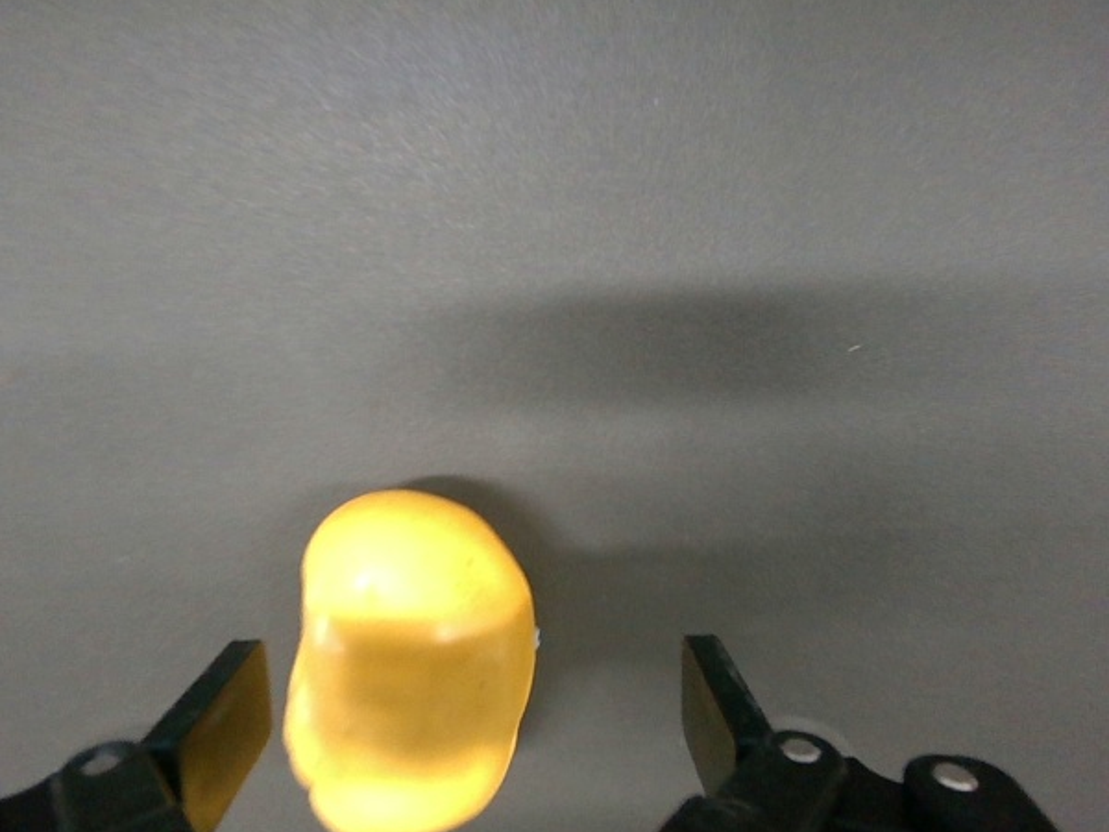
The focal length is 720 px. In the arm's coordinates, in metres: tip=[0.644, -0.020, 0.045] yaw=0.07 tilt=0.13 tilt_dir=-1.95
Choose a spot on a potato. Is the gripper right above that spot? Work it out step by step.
Potato: pixel (409, 666)
Spot straight below the gripper: (483, 660)
Error right in the image ≈ -0.018 m
Error up in the image ≈ 0.000 m
Image right, in the arm's axes = (cos(yaw), sin(yaw)) = (cos(0.07), sin(0.07)) = (0.998, 0.070)
Image up, in the arm's axes = (-sin(yaw), cos(yaw)) = (-0.070, 0.998)
Move = error right × image right + error up × image up = -0.018 × (0.998, 0.070) + 0.000 × (-0.070, 0.998) = (-0.018, -0.001) m
New position = tip + move = (0.644, -0.020) + (-0.018, -0.001) = (0.626, -0.021) m
Distance to move = √((-0.018)² + (-0.001)²) = 0.018 m
Lined up (within 0.02 m)? 0.018 < 0.02, so yes
